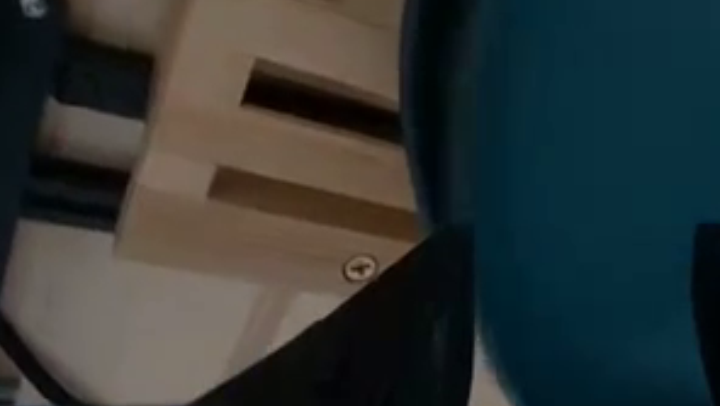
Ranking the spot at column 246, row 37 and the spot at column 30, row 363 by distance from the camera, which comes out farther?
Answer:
Comparing the spot at column 246, row 37 with the spot at column 30, row 363, the object at greater depth is the spot at column 30, row 363.
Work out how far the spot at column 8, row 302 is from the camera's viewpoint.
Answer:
The depth of the spot at column 8, row 302 is 389 mm.
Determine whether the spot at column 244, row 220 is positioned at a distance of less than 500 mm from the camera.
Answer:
Yep.
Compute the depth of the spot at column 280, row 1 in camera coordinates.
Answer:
The spot at column 280, row 1 lies at roughly 172 mm from the camera.
